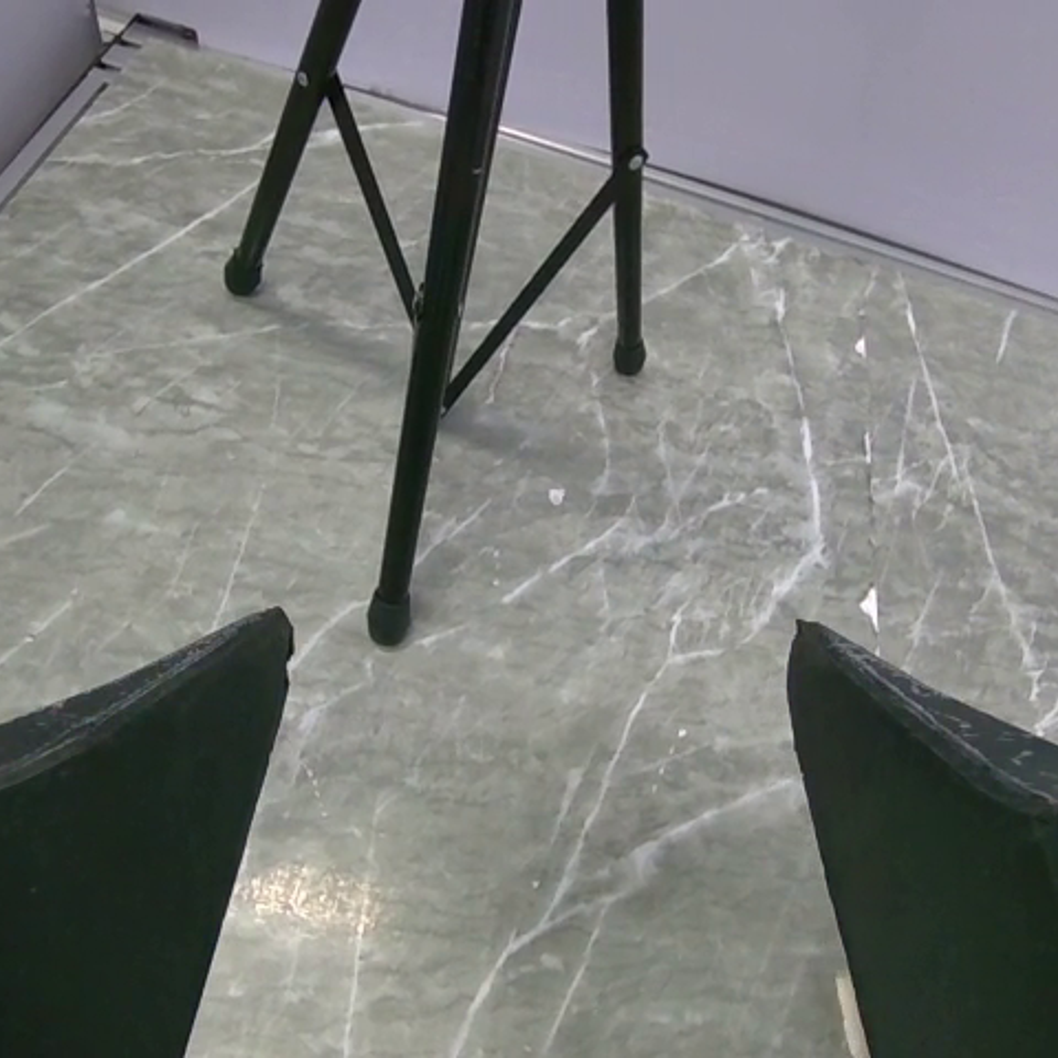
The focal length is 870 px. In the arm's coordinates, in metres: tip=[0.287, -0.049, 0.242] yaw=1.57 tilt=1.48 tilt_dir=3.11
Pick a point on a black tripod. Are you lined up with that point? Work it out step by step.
Black tripod: at (448, 265)
Where the gripper would land if it went straight down: (399, 898)
Gap right in the picture ≈ -0.021 m, ignoring height (the point only appears right of the landing spot because of the viewpoint)
Gap up in the picture ≈ 0.160 m
Picture right, in the arm's axes = (cos(yaw), sin(yaw)) = (cos(1.57), sin(1.57)) = (0.001, 1.000)
Picture up, in the arm's axes = (-sin(yaw), cos(yaw)) = (-1.000, 0.001)
Move = gap right × picture right + gap up × picture up = -0.021 × (0.001, 1.000) + 0.160 × (-1.000, 0.001) = (-0.160, -0.021) m
New position = tip + move = (0.287, -0.049) + (-0.160, -0.021) = (0.127, -0.070) m
Length of the move = √((-0.160)² + (-0.021)²) = 0.161 m
Lined up (within 0.02 m)? 0.161 ≥ 0.02, so no
